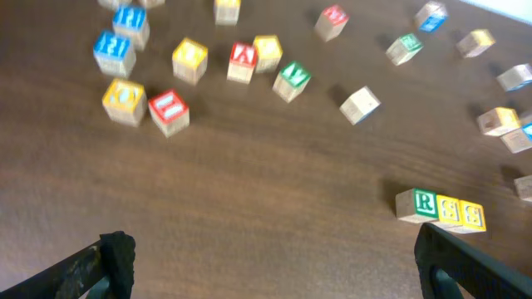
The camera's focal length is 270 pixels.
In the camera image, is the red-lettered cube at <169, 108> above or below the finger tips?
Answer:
Above
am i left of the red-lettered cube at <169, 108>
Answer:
Nope
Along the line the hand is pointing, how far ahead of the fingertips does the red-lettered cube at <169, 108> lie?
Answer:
194 mm
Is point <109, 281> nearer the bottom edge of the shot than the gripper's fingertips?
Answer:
Yep
